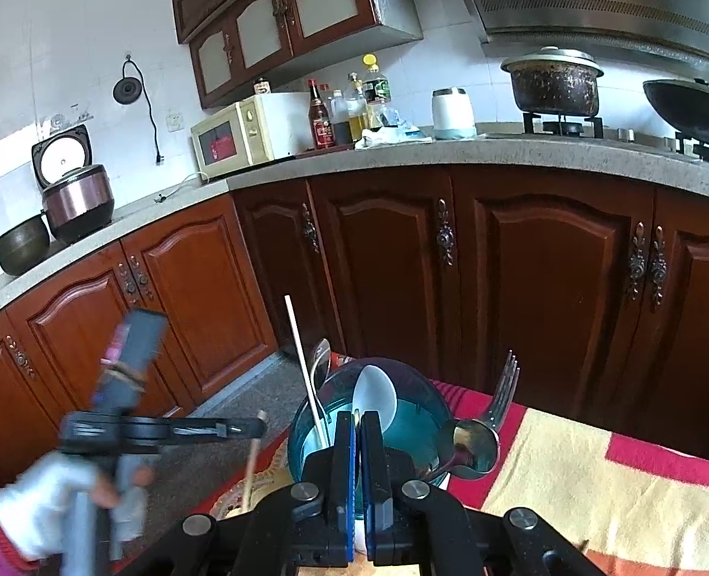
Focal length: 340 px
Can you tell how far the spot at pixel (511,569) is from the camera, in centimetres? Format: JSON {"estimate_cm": 4.7}
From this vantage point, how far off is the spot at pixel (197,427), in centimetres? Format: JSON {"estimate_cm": 19.5}
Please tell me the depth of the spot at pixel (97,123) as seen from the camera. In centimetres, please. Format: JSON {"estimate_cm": 108.7}
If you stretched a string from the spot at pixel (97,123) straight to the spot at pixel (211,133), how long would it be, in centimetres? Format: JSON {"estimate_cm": 56.0}
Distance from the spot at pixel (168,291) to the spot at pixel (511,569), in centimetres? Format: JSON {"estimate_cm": 116.0}
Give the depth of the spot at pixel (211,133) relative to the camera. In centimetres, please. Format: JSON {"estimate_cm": 133.8}
